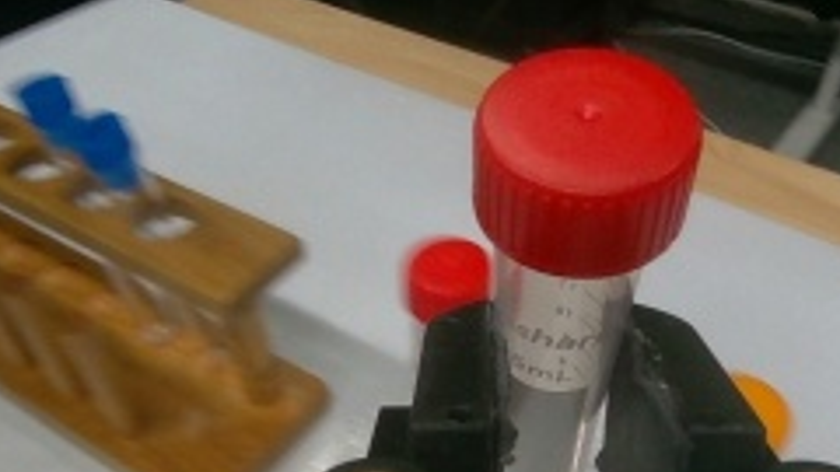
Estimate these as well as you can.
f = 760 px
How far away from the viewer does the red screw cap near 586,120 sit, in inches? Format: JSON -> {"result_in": 2.2}
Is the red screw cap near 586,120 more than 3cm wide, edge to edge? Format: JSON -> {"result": false}
